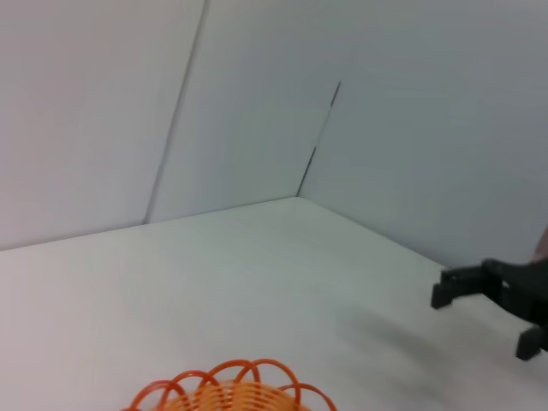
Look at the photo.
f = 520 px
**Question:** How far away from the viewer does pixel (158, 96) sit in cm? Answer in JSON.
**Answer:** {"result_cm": 53.8}

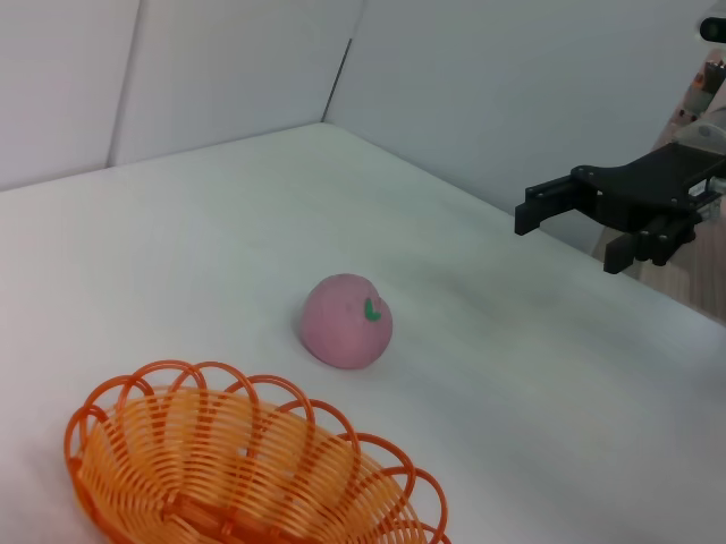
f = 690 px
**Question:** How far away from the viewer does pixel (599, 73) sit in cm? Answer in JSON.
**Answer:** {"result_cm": 75.5}

